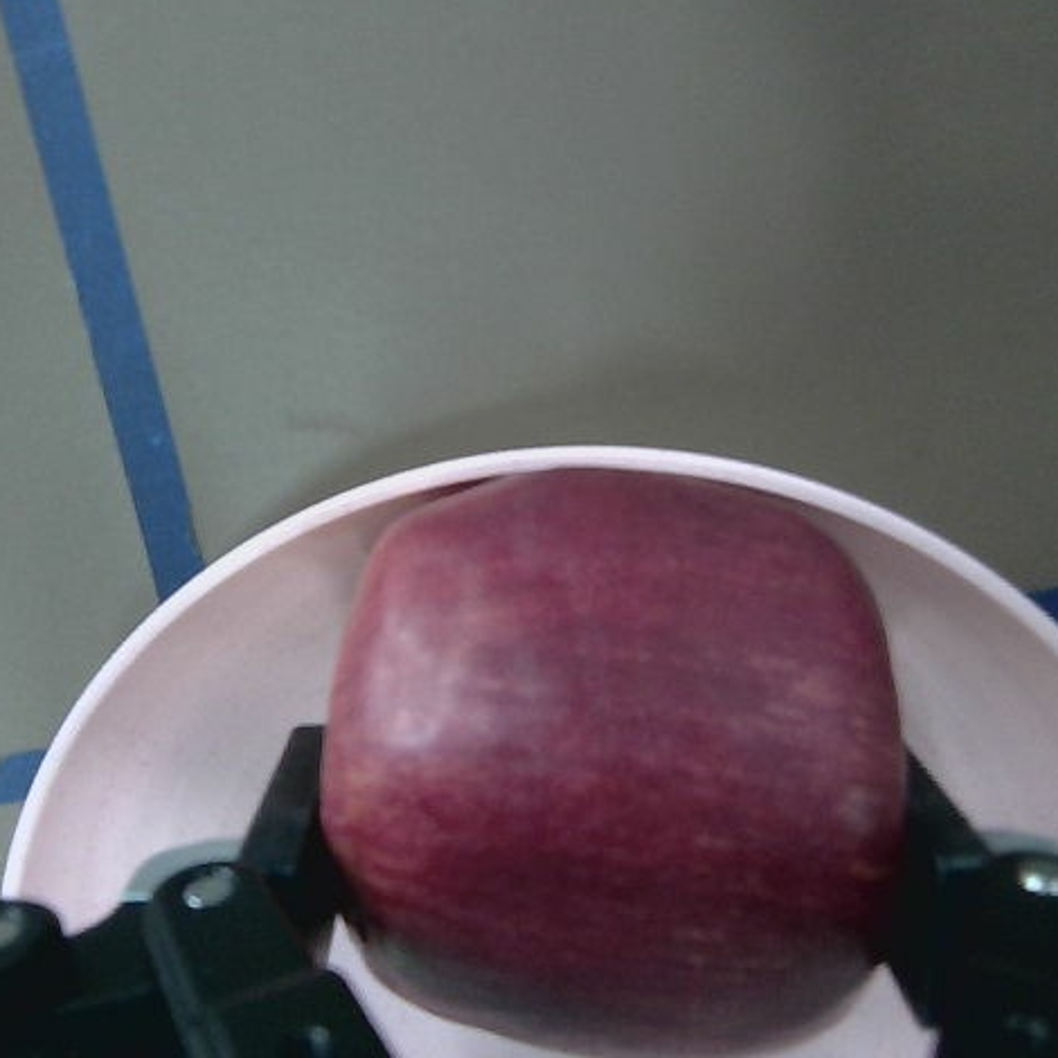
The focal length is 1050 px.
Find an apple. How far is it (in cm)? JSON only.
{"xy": [613, 775], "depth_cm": 11.4}
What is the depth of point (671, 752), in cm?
11.5
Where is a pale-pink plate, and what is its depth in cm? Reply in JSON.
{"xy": [163, 755], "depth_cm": 17.8}
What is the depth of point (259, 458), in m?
0.182
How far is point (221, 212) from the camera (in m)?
0.173
